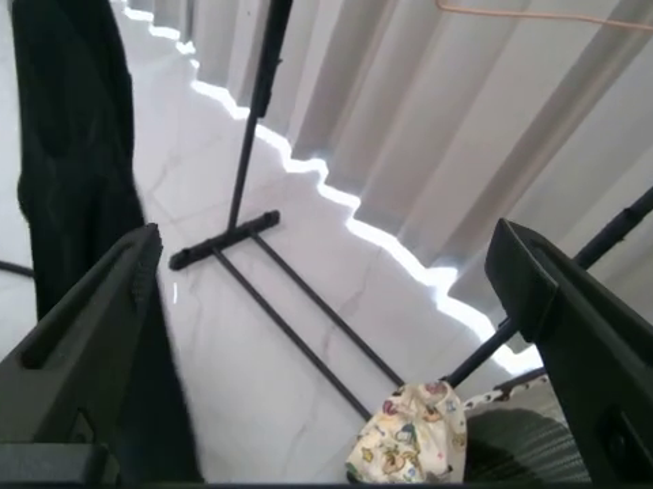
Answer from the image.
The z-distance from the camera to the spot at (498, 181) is 1.2 metres.
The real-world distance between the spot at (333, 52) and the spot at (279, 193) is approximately 0.5 metres.
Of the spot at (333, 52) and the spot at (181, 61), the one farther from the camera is the spot at (181, 61).
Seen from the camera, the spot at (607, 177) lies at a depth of 1.0 metres.
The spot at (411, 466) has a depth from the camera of 0.6 metres.
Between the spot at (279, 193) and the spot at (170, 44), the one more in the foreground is the spot at (279, 193).
